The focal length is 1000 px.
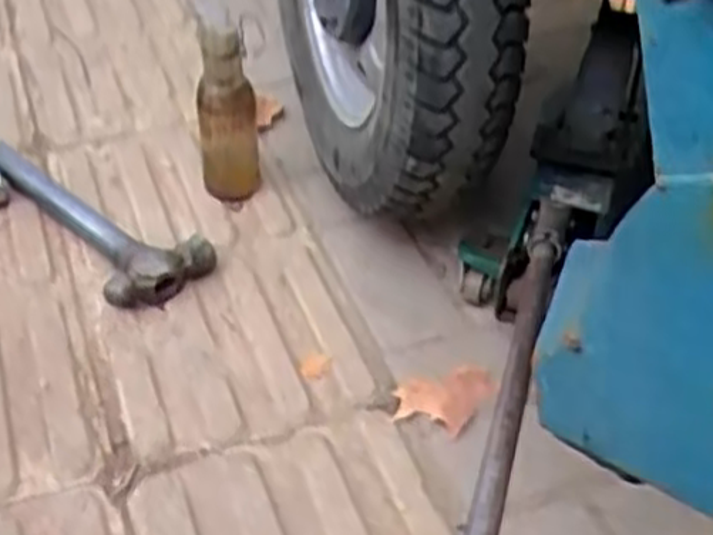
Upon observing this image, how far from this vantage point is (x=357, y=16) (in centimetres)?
89.1

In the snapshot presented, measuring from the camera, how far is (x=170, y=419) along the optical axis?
860 millimetres

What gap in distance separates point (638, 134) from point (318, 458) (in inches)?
21.08

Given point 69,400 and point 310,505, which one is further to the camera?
point 69,400

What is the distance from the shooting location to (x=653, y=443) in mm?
429

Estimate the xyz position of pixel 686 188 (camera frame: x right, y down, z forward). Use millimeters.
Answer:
(126, -30, 377)

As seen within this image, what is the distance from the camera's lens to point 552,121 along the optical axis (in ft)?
3.301

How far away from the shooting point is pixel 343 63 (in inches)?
39.14

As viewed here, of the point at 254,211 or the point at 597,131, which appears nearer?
the point at 597,131

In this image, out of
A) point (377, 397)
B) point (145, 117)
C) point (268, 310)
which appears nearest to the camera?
point (377, 397)

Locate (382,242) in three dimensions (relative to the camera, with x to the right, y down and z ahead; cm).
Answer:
(2.7, -2.6, 104.6)

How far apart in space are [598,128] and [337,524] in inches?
17.65

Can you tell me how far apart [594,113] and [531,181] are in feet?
0.284

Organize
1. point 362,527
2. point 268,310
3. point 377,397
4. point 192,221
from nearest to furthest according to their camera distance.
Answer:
point 362,527 < point 377,397 < point 268,310 < point 192,221

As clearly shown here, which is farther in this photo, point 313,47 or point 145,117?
point 145,117

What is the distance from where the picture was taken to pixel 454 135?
2.550 ft

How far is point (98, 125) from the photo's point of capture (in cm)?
119.6

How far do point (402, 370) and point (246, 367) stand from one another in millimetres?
142

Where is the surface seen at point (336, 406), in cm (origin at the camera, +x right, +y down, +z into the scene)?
(-1.7, 12.2, 87.4)

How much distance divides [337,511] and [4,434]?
0.292 meters

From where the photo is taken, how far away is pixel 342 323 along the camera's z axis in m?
0.953

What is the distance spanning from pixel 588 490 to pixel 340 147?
393mm

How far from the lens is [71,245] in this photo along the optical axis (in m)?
1.038
